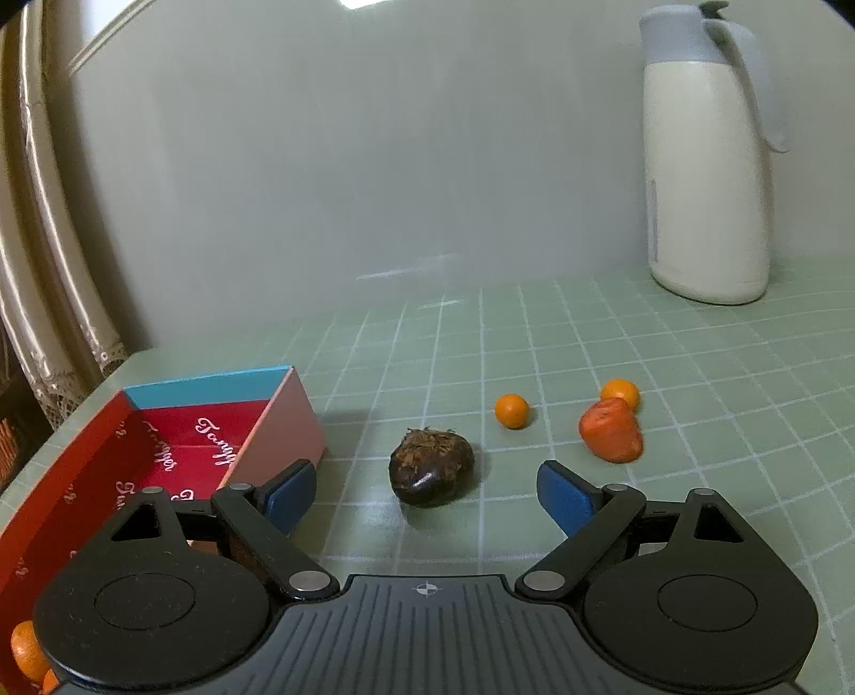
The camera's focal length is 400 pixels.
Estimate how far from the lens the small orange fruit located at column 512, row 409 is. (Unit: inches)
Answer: ~8.3in.
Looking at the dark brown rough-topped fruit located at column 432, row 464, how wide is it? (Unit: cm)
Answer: ~3.9cm.
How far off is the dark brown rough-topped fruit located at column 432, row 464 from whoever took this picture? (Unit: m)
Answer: ~0.176m.
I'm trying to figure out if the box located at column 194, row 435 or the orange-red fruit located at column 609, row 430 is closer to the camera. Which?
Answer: The orange-red fruit.
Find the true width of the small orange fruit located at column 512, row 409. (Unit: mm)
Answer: ~19mm.
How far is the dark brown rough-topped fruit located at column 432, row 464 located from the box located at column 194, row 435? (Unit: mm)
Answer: ~184mm.
